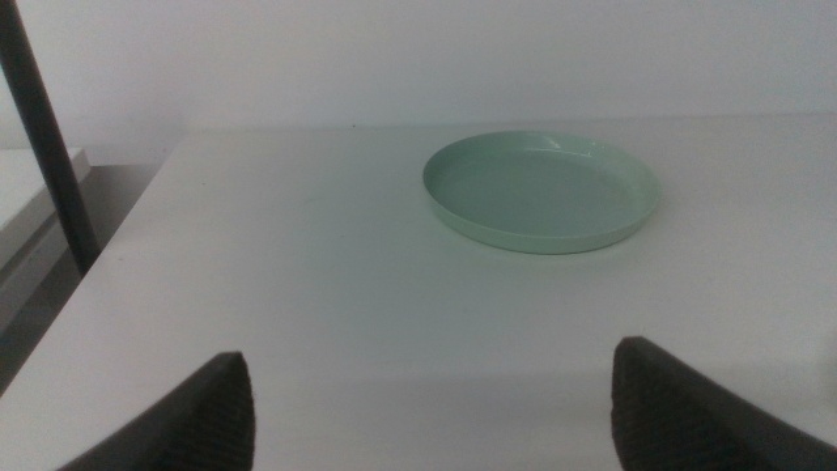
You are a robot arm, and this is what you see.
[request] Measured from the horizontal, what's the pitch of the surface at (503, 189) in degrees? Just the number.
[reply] 1
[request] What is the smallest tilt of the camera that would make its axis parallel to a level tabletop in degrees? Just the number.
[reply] 32
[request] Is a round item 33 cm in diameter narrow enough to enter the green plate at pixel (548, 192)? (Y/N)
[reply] N.
